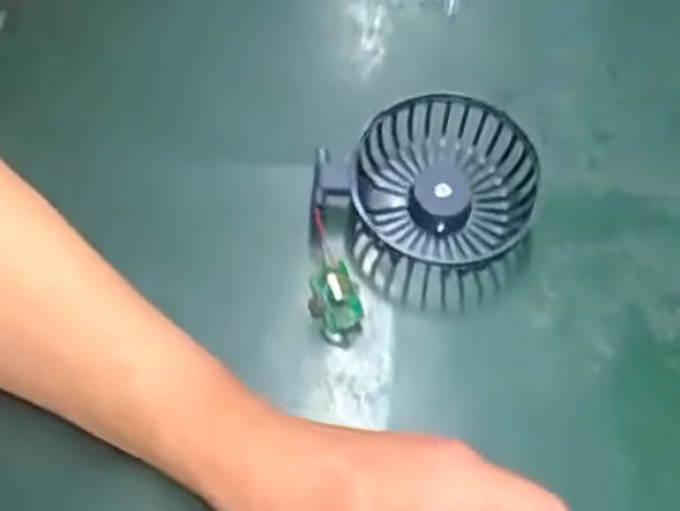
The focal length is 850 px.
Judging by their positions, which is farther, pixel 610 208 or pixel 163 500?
pixel 610 208

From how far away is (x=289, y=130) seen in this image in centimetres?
43.6

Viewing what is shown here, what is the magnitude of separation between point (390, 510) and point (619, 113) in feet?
0.828

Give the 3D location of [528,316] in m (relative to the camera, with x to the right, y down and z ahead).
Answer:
(0.088, 0.028, 0.395)

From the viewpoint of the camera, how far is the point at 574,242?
41.2 centimetres

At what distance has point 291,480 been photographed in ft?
0.936

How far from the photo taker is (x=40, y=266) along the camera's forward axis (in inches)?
13.17

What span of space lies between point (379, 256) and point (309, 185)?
50 millimetres

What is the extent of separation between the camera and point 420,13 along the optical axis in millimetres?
468

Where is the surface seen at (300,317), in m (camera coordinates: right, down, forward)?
(-0.018, 0.029, 0.396)

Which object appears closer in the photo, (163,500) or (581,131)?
(163,500)

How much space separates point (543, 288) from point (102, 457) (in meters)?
0.215

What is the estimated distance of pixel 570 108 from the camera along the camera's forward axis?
436 millimetres

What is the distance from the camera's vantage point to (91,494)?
362 millimetres

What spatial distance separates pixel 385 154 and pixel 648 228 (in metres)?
0.134

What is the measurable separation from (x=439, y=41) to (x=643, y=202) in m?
0.137

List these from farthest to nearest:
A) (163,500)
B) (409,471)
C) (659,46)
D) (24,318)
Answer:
1. (659,46)
2. (163,500)
3. (24,318)
4. (409,471)

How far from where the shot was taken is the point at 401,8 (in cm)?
47.1

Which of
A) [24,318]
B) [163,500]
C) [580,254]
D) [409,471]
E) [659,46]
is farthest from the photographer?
[659,46]

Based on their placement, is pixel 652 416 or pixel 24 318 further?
pixel 652 416

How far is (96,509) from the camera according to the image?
360mm

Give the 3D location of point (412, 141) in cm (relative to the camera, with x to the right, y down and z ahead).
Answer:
(3.6, -5.7, 42.5)

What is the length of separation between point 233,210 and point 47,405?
0.435ft
